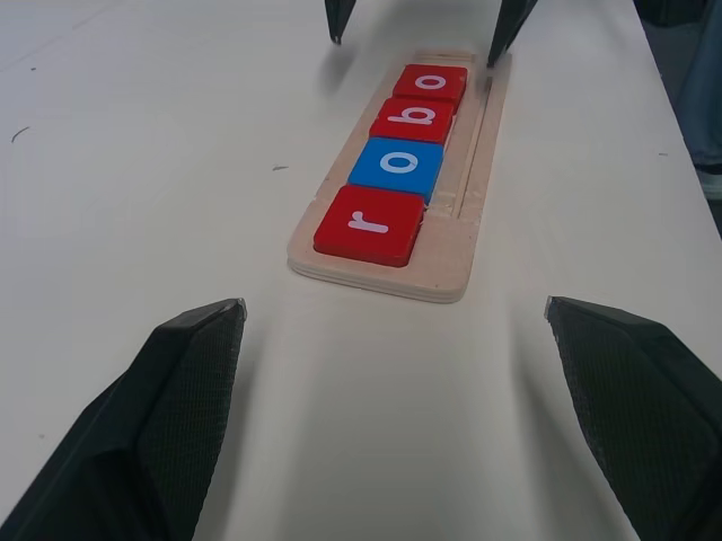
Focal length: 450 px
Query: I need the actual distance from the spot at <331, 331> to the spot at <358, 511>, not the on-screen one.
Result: Close to 0.050 m.
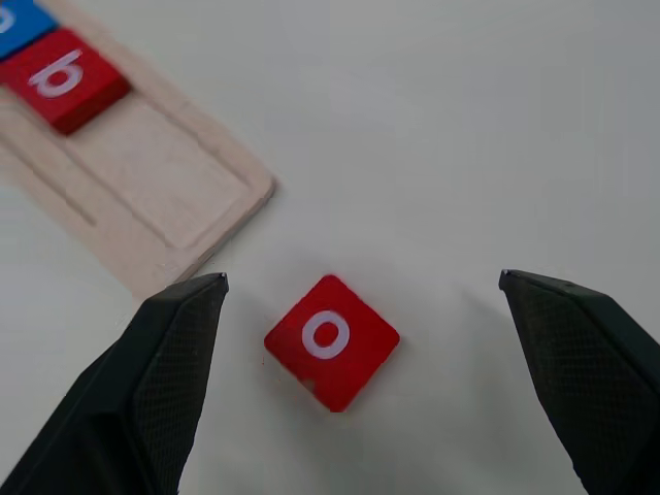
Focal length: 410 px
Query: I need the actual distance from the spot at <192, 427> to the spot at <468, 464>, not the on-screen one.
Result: Close to 0.085 m.
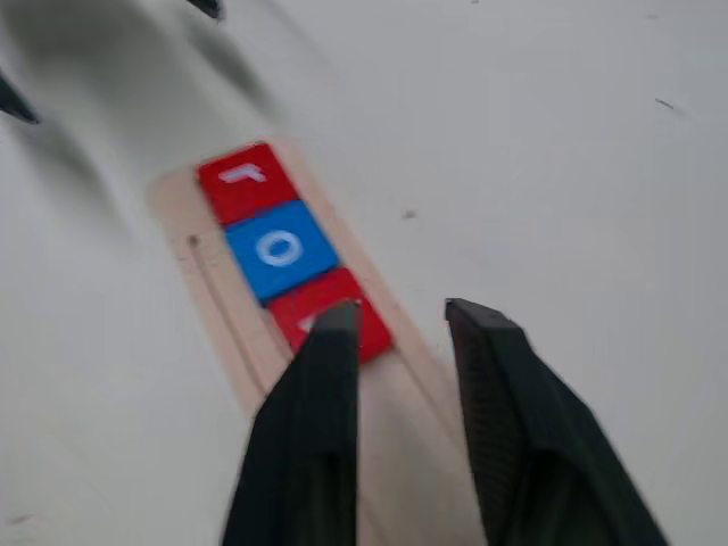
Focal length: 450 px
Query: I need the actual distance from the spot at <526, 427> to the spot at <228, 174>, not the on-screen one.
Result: Close to 0.140 m.
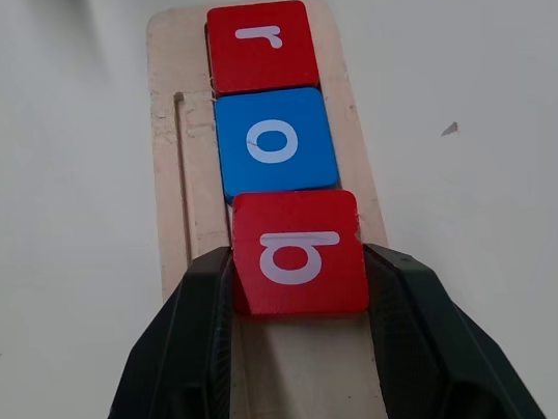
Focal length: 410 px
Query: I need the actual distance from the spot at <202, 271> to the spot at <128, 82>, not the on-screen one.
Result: Close to 0.078 m.
